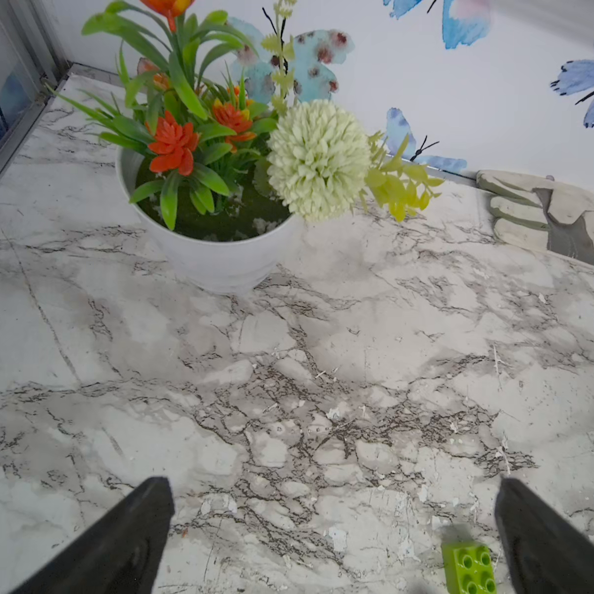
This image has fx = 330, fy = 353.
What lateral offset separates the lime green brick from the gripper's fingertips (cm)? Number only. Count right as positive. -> 10.9
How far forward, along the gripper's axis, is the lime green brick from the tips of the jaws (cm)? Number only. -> 8.1
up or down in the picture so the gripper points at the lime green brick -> down
